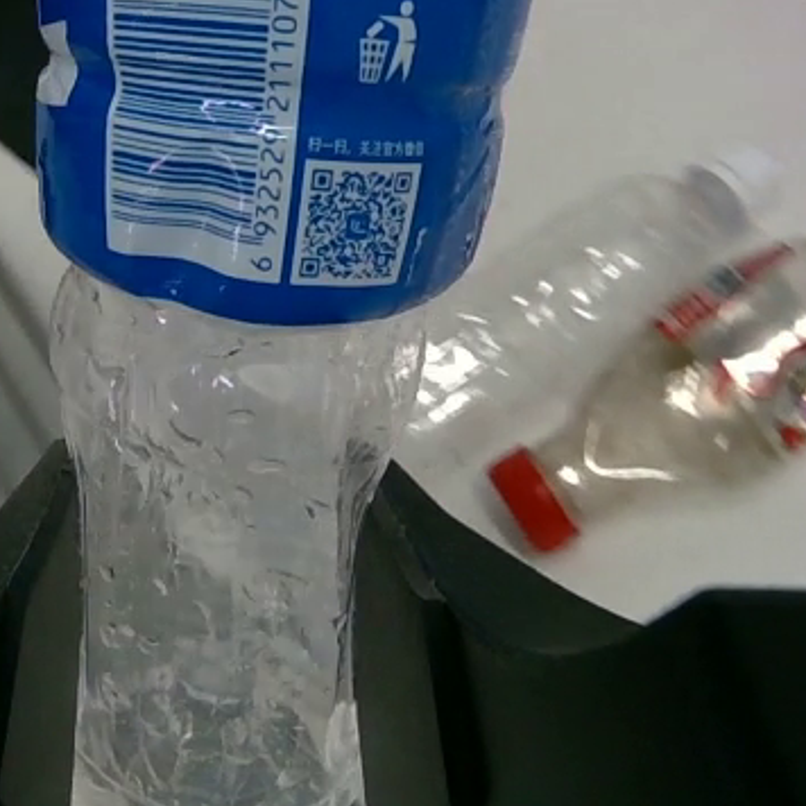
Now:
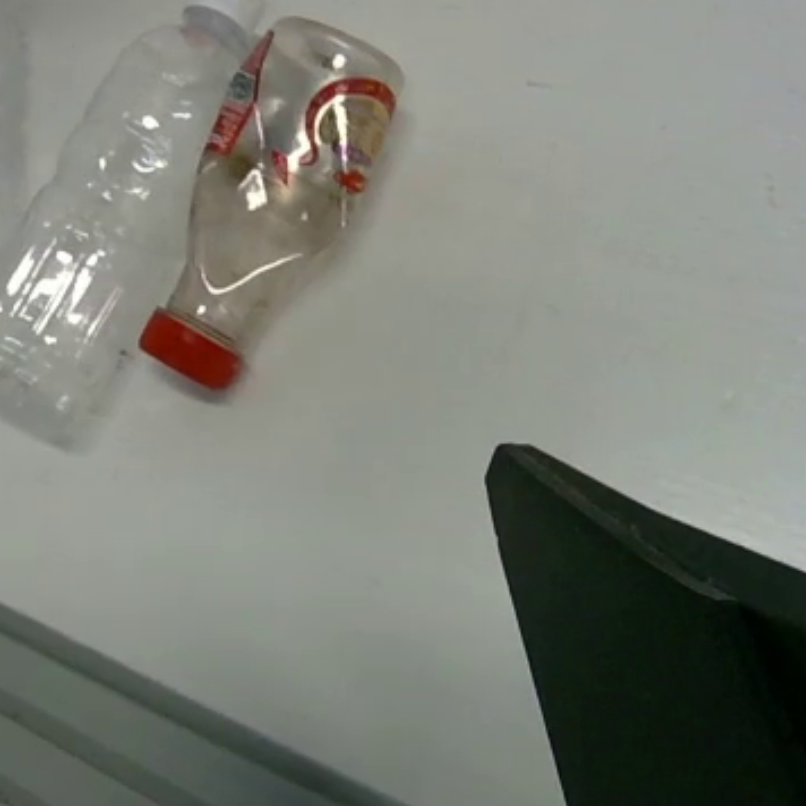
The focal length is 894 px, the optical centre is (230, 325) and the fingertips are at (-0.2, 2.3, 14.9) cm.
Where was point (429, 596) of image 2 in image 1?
out of view
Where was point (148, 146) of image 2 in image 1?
[598, 291]
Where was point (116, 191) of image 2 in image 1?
[547, 321]
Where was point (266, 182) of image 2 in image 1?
[697, 386]
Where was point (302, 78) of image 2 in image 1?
[788, 300]
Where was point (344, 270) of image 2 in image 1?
[729, 508]
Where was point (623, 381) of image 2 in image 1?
out of view
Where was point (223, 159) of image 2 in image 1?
[666, 344]
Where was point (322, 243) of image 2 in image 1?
[725, 479]
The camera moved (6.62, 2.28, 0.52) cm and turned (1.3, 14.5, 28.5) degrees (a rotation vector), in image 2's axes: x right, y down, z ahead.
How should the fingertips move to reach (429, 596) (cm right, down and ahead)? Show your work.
In image 1: out of view, so can't triangulate
Depth by eye ≈ 30.6 cm
Right of the camera = (x - centre x) * depth / focal length = (429 - 230) * 30.6 / 894 = 6.8 cm
Down from the camera = (y - centre y) * depth / focal length = (596 - 325) * 30.6 / 894 = 9.3 cm
Offset = (right, down, depth) - fingertips = (6.8, 9.3, 30.6) - (-0.2, 2.3, 14.9) = (7.0, 7.0, 15.7) cm
If I closed now, would that point be between the fingertips? no
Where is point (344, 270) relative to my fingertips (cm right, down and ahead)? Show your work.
In image 1: (729, 508)
Lens distortion: small
Without the rotation = (729, 508) rotated by (-1.3, -14.5, -28.5) degrees = (500, 326)
Parallax in x = 500 - 344 = 156 px
Pixels from centre = 500 - 230 = 270 px
Depth = (focal length * move right - pixels from centre * move ahead) / parallax = (894 * 6.62 - 270 * 0.52) / 156 = (5918.28 - 140.4) / 156 = 5777.88 / 156 = 37.0 cm
Right of the camera = (x - centre x) * depth / focal length = (344 - 230) * 37.0 / 894 = 4.7 cm
Down from the camera = (y - centre y) * depth / focal length = (270 - 325) * 37.0 / 894 = -2.3 cm
Offset = (right, down, depth) - fingertips = (4.7, -2.3, 37.0) - (-0.2, 2.3, 14.9) = (4.9, -4.6, 22.1) cm
If I closed now, would that point be between the fingertips? no
